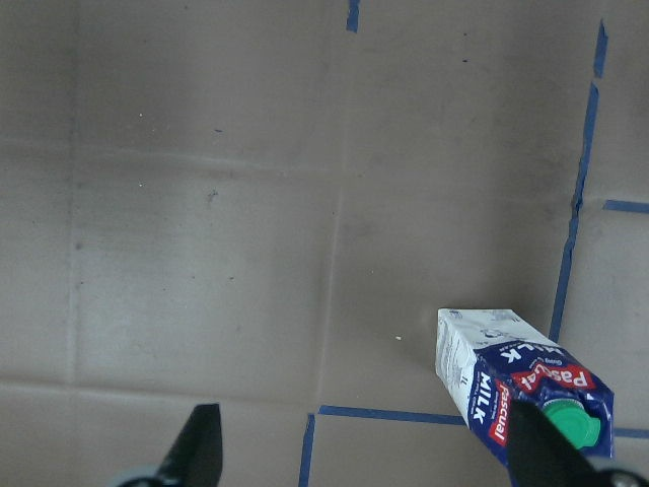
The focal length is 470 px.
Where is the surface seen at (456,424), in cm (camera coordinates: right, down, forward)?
(13.8, 18.8, 49.4)

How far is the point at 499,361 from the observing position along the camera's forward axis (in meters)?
0.344

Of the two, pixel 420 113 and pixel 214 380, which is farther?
pixel 214 380

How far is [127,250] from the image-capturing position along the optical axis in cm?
45.9

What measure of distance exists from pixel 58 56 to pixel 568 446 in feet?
1.619

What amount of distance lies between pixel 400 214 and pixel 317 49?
173 mm

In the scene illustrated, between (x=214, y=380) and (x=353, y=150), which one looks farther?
(x=214, y=380)

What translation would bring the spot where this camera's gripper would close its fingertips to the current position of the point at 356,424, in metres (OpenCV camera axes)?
(0.020, 0.130, 0.331)

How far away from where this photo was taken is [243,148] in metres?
0.448

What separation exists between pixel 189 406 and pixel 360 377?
17.9cm

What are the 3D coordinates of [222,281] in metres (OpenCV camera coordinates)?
(-0.102, 0.036, 0.466)

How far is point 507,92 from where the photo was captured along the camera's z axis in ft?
1.467

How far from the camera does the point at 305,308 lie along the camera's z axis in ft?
1.549

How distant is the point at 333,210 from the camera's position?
45.9 centimetres

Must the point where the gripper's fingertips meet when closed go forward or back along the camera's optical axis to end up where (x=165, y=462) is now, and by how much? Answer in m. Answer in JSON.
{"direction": "back", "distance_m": 0.047}

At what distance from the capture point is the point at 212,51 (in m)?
0.435

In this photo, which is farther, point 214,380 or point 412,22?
point 214,380

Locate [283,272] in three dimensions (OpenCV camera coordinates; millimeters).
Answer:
(-42, 27, 466)

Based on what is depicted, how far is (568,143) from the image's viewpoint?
45.5cm

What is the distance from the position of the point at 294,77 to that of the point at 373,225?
15.9 centimetres

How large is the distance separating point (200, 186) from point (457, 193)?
250 mm

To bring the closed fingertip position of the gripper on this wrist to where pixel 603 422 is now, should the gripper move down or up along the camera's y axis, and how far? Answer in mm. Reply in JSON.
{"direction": "down", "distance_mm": 54}

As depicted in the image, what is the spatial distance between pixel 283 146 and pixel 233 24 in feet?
0.389

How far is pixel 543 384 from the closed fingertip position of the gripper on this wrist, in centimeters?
19.7

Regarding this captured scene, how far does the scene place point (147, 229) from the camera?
45.7cm
